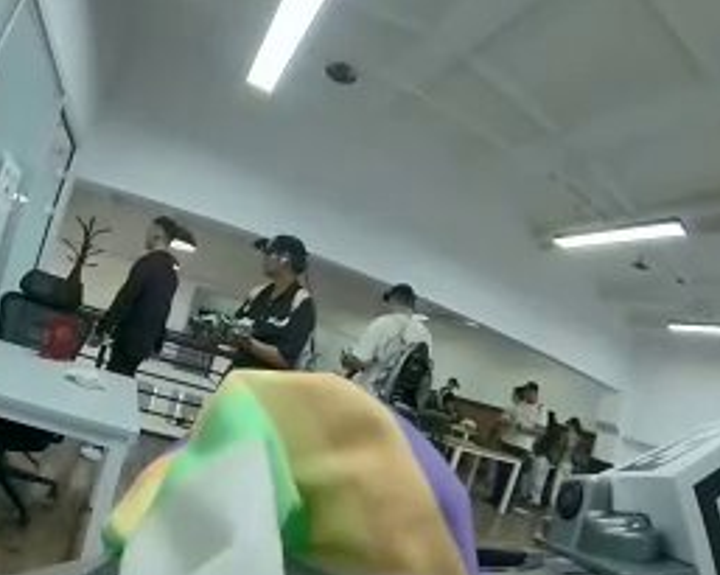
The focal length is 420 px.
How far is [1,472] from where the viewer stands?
1.271 metres

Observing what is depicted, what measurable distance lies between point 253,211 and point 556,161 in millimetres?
2942

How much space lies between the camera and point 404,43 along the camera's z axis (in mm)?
3276

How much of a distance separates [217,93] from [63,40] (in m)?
1.875

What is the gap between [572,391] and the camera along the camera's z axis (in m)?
6.026

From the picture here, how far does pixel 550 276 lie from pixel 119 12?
17.700 feet

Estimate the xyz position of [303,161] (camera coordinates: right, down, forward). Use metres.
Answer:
(-0.484, -1.200, 4.035)

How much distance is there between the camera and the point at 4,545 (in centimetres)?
101.7

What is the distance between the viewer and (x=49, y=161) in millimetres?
2254

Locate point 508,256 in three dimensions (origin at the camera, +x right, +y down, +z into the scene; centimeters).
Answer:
(173.9, -37.0, 525.8)

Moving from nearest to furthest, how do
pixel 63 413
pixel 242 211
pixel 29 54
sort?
pixel 63 413 < pixel 29 54 < pixel 242 211

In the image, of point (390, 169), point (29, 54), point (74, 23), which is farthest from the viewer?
point (390, 169)

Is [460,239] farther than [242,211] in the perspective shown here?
Yes

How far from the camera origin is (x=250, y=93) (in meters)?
3.770

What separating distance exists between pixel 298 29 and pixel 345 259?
2.359m

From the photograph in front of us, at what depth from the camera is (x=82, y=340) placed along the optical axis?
5.504 feet

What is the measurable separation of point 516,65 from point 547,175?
1.366 meters

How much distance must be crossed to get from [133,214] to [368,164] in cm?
237.8

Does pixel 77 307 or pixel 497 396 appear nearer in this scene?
pixel 77 307

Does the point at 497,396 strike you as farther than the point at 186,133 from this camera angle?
Yes

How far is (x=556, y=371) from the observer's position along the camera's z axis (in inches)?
231.95

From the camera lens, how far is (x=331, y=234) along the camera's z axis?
4178 millimetres

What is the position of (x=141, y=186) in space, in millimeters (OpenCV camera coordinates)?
(-1808, -934, 3302)
